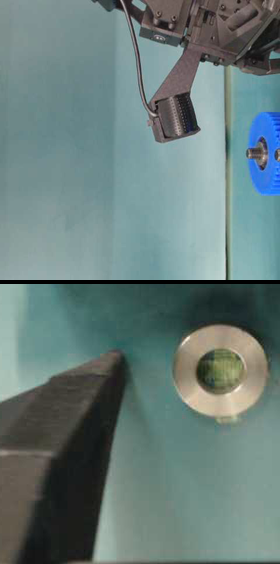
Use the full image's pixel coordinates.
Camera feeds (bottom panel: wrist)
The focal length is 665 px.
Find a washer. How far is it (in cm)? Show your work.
Location: (221, 371)
Endpoints: (174, 358), (264, 383)
Size in pixels = √((264 - 174)² + (383 - 358)²) = 93 px
Physical size ≈ 2.4 cm
Distance from the camera = focal length · physical size / size in pixels = 665 · 2.4 / 93 = 17.2 cm
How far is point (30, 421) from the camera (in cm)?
10.3
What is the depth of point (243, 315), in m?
0.17
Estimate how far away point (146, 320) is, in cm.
16.5
